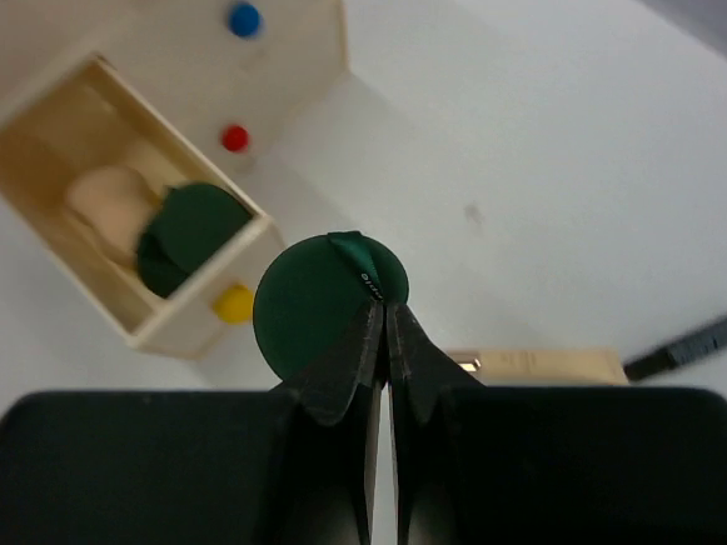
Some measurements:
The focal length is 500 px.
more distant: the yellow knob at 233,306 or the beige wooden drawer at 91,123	The beige wooden drawer.
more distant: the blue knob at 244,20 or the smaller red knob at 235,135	The smaller red knob.
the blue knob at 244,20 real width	18 millimeters.
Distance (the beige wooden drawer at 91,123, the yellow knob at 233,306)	134 millimeters.
